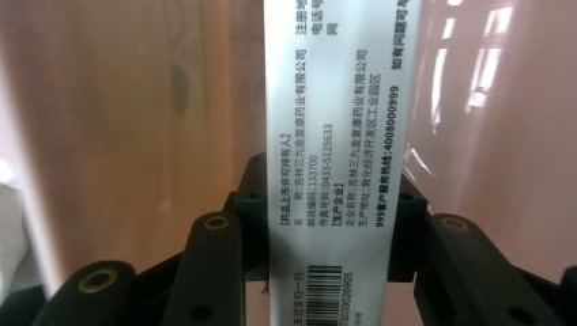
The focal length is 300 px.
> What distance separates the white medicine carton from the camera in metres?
roughly 0.065 metres
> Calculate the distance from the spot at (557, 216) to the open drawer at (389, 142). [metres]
No open drawer in view, so I can't say.
